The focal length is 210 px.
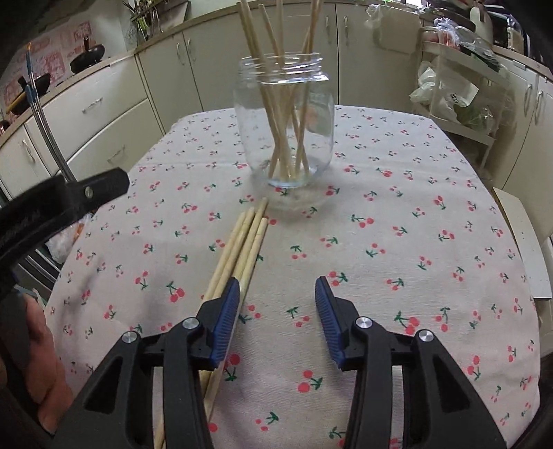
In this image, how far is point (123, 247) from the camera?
0.549 feet

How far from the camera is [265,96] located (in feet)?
0.417

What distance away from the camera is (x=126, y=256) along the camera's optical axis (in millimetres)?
160

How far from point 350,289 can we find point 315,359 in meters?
0.050

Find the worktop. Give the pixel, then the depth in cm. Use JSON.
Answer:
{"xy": [415, 242], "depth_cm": 14.2}

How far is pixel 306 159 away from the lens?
175mm

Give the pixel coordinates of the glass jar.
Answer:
[283, 131]

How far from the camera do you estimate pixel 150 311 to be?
12.7 cm

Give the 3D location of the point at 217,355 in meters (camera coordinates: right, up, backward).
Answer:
(-0.023, -0.048, -0.069)

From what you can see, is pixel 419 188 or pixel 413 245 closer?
pixel 413 245

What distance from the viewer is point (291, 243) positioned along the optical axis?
6.12 inches

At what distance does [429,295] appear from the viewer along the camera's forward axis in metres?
0.113

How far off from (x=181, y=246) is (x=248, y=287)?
7.0 centimetres

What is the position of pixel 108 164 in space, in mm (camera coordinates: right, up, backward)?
(-920, 362, -837)

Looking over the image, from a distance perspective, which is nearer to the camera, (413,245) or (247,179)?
(413,245)

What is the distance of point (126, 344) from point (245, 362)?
2.71 inches

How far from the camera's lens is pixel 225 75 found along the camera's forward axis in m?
0.830

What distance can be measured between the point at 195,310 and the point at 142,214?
0.436 feet
